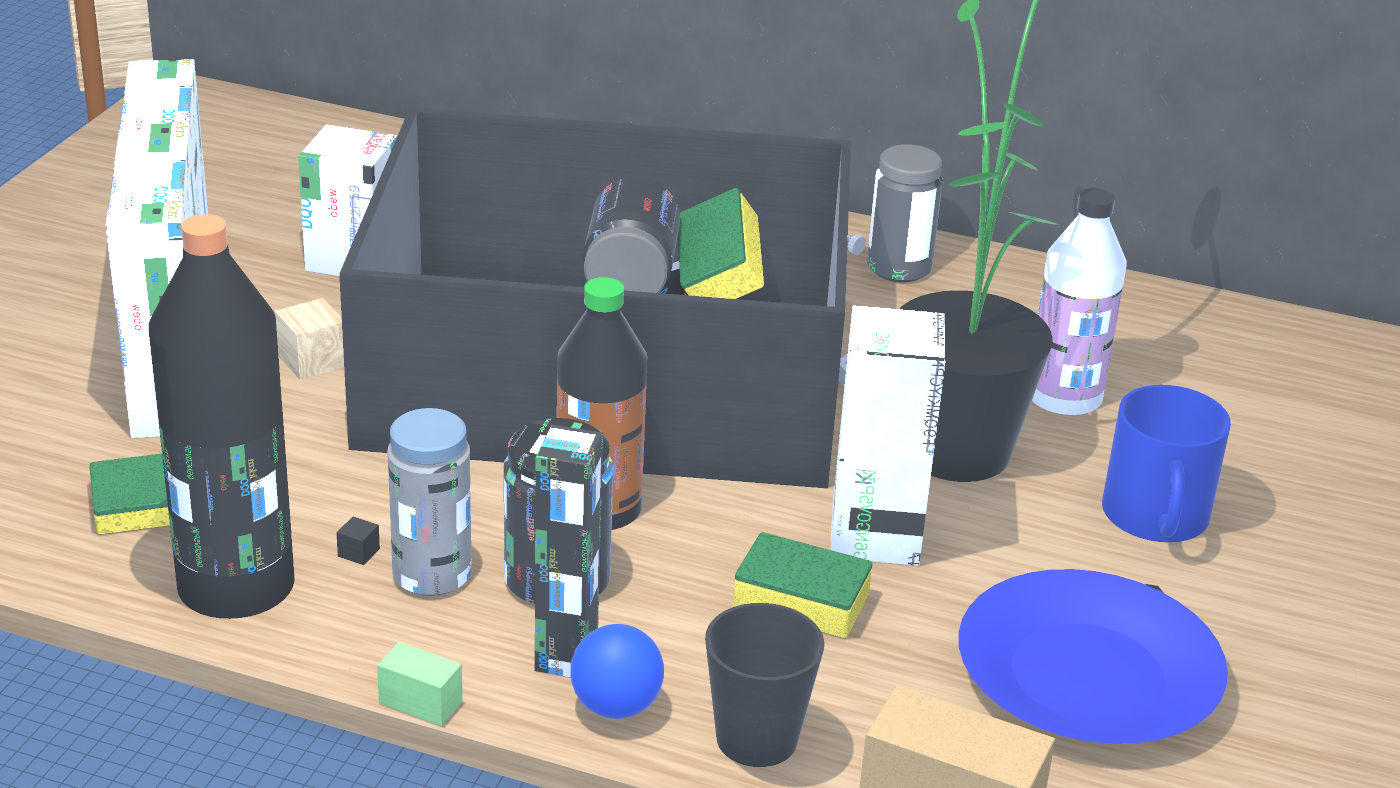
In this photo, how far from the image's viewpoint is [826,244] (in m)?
2.002

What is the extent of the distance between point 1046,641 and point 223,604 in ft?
2.022

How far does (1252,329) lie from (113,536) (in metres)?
1.049

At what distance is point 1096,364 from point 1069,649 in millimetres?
338

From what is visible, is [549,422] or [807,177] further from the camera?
[807,177]

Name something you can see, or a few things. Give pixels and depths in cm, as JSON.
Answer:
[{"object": "box", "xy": [338, 191], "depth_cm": 199.1}]

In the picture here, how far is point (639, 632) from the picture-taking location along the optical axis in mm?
1533

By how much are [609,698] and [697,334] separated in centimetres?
33.9

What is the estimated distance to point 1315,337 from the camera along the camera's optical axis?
203.2 cm

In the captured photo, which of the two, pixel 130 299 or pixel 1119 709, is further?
pixel 130 299

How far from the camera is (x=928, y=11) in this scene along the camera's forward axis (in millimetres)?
2055

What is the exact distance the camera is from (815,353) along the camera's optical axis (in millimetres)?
1724

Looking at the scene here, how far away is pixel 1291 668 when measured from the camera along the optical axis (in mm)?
1630

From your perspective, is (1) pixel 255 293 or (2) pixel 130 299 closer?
(1) pixel 255 293

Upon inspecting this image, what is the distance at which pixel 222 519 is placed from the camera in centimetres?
157.0

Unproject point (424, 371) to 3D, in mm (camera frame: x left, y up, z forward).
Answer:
(223, 18, 1760)

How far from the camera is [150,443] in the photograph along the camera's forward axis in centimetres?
180.4

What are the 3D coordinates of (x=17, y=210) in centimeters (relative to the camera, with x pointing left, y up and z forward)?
(66.6, 17.9, 211.9)
